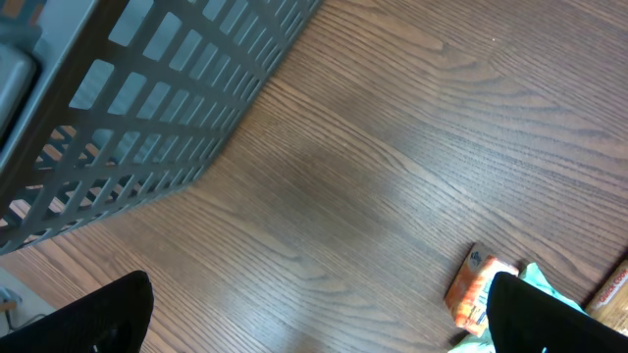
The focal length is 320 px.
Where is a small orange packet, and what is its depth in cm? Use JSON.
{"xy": [467, 294], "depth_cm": 29.7}
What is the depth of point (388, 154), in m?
0.353
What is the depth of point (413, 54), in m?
0.344
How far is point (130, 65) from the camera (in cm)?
15.8
